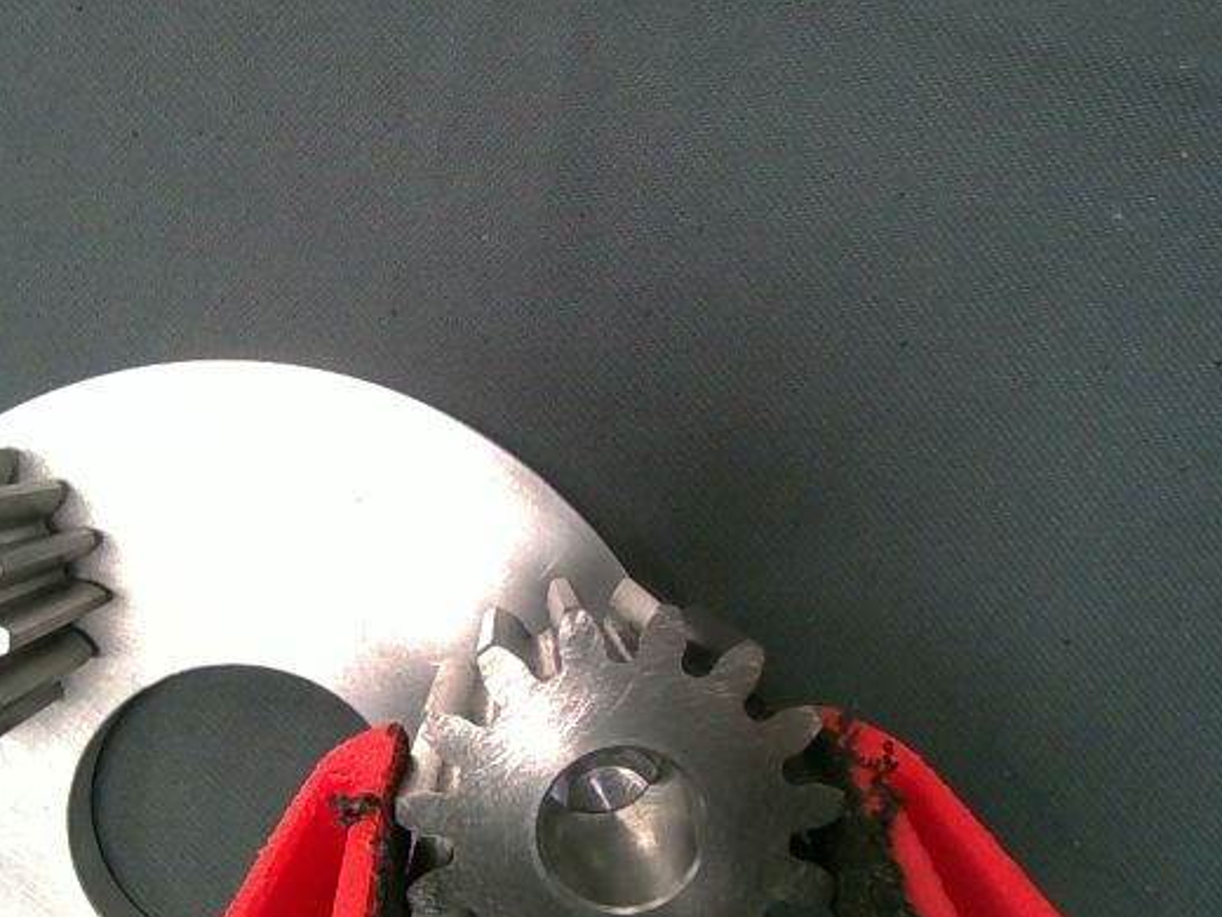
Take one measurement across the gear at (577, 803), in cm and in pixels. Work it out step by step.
Real size ≈ 3.6 cm
Opposite edges: (423, 726), (772, 900)
Apparent size = √((772 - 423)² + (900 - 726)²) = 390 px
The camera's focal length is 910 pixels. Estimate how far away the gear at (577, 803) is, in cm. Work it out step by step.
Depth = focal length · real size / apparent size = 910 · 3.6 / 390 = 8.4 cm
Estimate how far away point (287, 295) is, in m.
0.13
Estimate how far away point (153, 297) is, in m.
0.13
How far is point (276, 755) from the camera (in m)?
0.14
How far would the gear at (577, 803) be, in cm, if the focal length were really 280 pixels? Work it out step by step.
Depth = focal length · real size / apparent size = 280 · 3.6 / 390 = 2.6 cm
